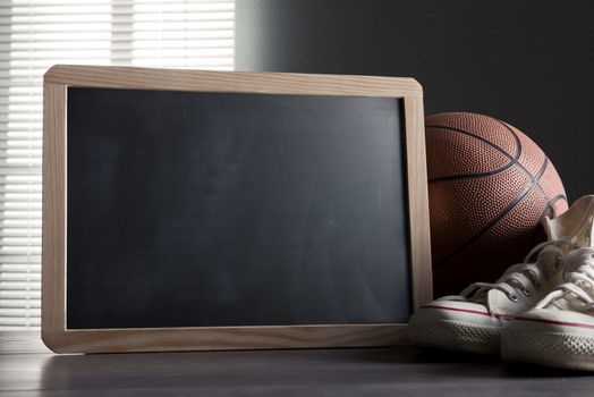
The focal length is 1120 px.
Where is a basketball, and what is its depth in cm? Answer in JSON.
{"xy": [484, 196], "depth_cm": 132.1}
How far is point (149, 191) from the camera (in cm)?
123.8
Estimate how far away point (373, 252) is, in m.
1.281
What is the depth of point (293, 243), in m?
1.260
